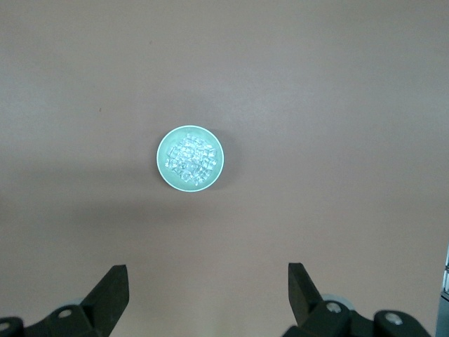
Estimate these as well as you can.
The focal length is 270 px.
the green bowl distance from viewpoint ... 0.56 metres
the green bowl width (real) ... 0.14 metres
